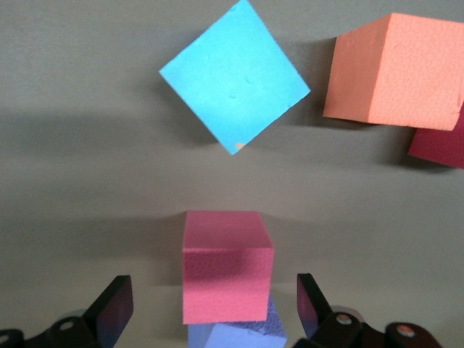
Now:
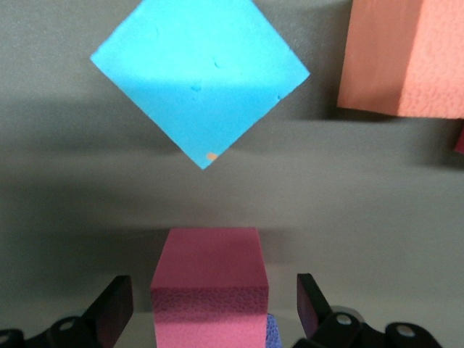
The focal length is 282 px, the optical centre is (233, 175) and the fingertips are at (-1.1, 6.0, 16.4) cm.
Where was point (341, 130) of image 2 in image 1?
[326, 135]
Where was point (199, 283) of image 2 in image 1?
[220, 246]
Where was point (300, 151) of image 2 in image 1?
[294, 150]
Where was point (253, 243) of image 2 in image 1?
[258, 222]
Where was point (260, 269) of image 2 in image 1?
[268, 238]
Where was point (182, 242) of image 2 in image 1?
[199, 221]
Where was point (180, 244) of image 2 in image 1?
[198, 223]
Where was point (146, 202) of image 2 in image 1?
[168, 189]
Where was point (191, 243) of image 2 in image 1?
[207, 222]
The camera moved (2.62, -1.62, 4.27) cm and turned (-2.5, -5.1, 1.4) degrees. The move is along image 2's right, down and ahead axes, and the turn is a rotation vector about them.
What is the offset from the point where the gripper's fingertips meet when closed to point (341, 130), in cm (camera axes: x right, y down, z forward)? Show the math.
Match in image 1: (326, 135)
Lens distortion: small
Corrected for the turn = (326, 135) rotated by (2.5, 5.1, -1.4) degrees = (354, 118)
Disparity in x = 354 − 341 = 13 px
Pixels from centre = 354 − 233 = 121 px
Depth = (focal length × move right − pixels from centre × move ahead) ÷ disparity = (282 × 2.62 − 121 × 4.27) ÷ 13 = (738.84 − 516.67) ÷ 13 = 222.17 ÷ 13 = 17.1 cm
Right of the camera = (x − centre x) × depth ÷ focal length = (341 − 233) × 17.1 ÷ 282 = 6.5 cm
Down from the camera = (y − centre y) × depth ÷ focal length = (130 − 175) × 17.1 ÷ 282 = -2.7 cm
From the fingertips = (right, down, depth) − fingertips = (6.5, -2.7, 17.1) − (-1.1, 6.0, 16.4) = (7.6, -8.7, 0.7) cm
Would closing now pinch that exact spot? no
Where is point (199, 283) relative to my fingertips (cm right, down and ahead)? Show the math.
Match in image 1: (220, 246)
Lens distortion: small
Corrected for the turn = (220, 246) rotated by (2.5, 5.1, -1.4) degrees = (247, 233)
Disparity in y = 233 − 283 = -50 px
Pixels from centre = 233 − 175 = 58 px
Depth = (focal length × move down − pixels from centre × move ahead) ÷ disparity = (282 × (-1.62) − 58 × 4.27) ÷ (-50) = (-456.84 − 247.66) ÷ (-50) = -704.5 ÷ (-50) = 14.1 cm
Right of the camera = (x − centre x) × depth ÷ focal length = (199 − 233) × 14.1 ÷ 282 = -1.7 cm
Down from the camera = (y − centre y) × depth ÷ focal length = (283 − 175) × 14.1 ÷ 282 = 5.4 cm
From the fingertips = (right, down, depth) − fingertips = (-1.7, 5.4, 14.1) − (-1.1, 6.0, 16.4) = (-0.6, -0.6, -2.3) cm
Would closing now pinch that exact spot? yes
